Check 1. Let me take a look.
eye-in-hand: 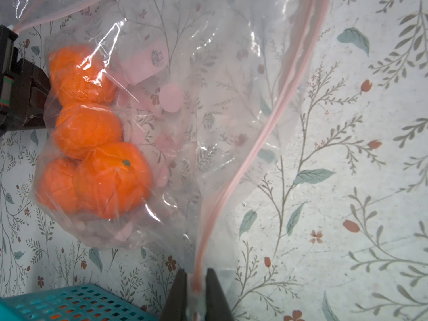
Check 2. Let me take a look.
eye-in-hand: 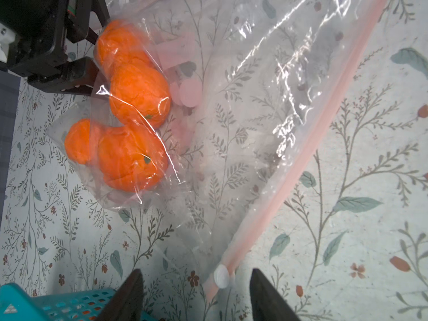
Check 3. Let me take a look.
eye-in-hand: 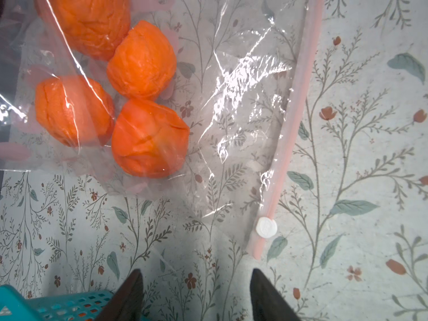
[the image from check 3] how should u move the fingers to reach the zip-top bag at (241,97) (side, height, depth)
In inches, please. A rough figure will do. It's 2 inches to the right, 2 inches up and 6 inches forward.
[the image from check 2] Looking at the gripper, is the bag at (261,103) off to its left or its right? My answer: right.
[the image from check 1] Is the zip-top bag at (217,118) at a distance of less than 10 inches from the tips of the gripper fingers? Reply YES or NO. YES
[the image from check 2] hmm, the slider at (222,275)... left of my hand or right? right
